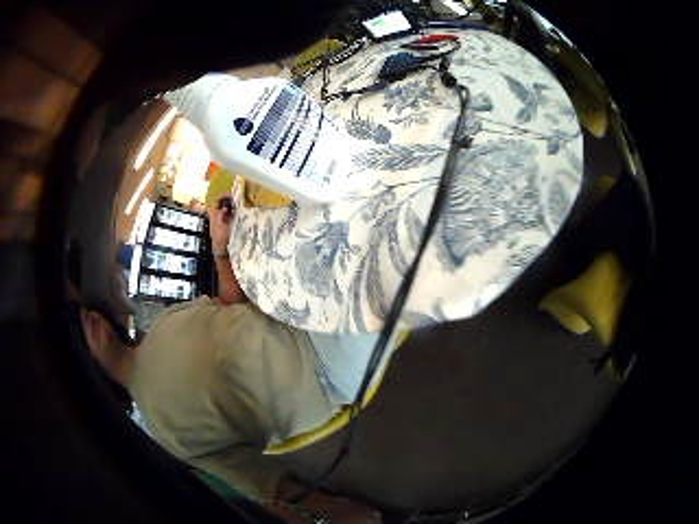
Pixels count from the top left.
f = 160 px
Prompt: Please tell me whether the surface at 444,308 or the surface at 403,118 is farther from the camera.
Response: The surface at 403,118 is the more distant one.

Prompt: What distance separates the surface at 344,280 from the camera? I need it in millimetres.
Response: That's 156 mm.

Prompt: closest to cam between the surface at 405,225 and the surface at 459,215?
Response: The surface at 459,215 is nearer.

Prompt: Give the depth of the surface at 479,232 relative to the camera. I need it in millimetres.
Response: It's about 95 mm away.

